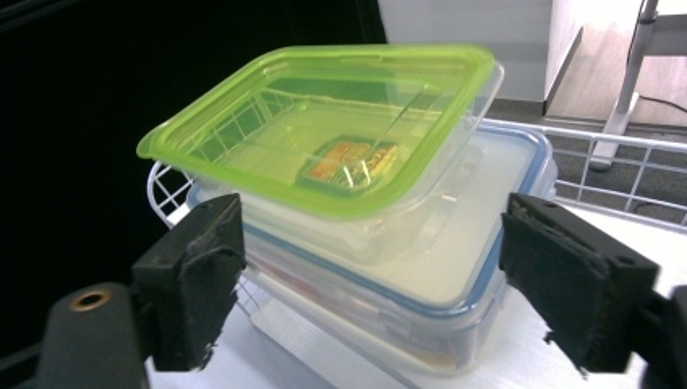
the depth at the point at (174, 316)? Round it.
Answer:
7 cm
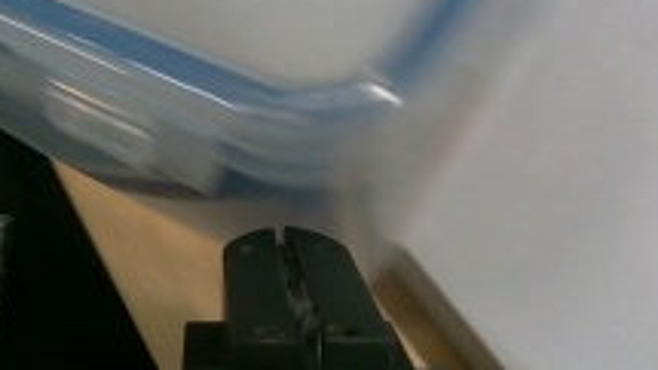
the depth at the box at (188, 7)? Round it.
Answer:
17 cm
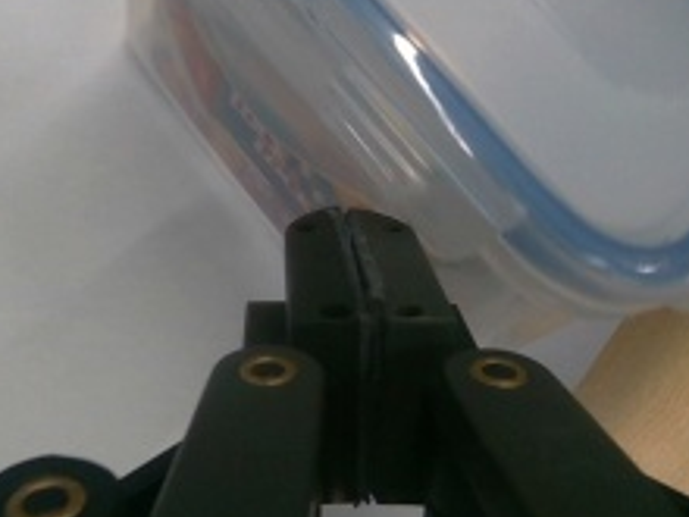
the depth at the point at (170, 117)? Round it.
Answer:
16 cm
